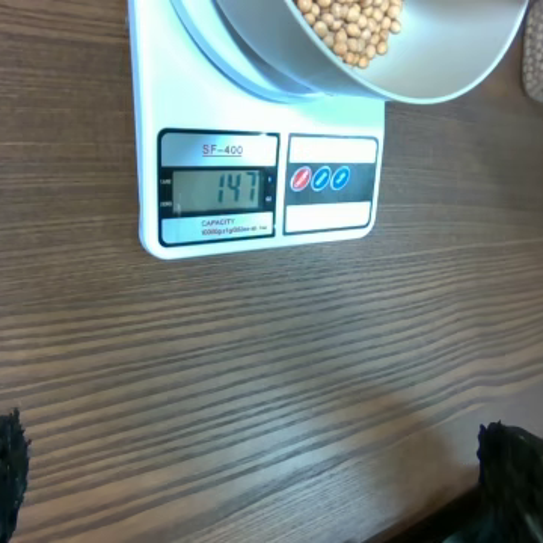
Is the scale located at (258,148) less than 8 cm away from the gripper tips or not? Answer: no
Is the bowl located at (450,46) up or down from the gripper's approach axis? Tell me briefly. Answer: You'd move up.
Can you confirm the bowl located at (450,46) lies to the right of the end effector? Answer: yes
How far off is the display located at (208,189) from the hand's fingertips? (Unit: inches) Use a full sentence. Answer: The straight-line distance between the gripper tips and the display located at (208,189) is 6.5 in.
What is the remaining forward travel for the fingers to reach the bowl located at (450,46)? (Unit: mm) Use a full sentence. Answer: Along the tool axis, the bowl located at (450,46) sits beyond the tool tip by 189 mm.
